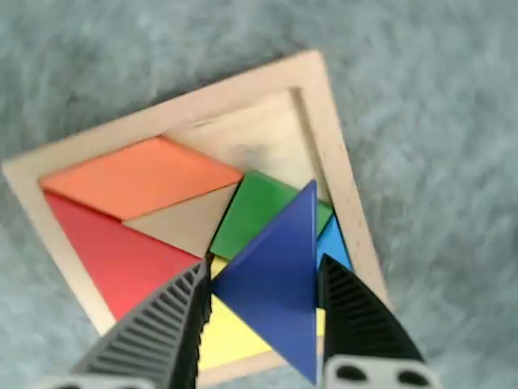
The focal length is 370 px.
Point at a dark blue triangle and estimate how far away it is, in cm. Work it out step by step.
Pixel: (267, 285)
Endpoints: (214, 282), (316, 282)
Apparent size = 316 - 214 = 102 px
Physical size ≈ 3.1 cm
Distance = focal length * physical size / apparent size = 370 * 3.1 / 102 = 11.2 cm
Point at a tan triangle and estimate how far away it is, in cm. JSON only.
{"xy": [186, 224], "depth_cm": 13.5}
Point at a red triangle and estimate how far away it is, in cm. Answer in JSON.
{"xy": [128, 263], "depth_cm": 13.9}
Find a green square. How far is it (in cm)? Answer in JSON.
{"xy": [261, 198], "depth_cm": 12.8}
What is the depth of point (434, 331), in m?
0.17
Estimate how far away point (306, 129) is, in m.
0.12
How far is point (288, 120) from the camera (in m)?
0.12
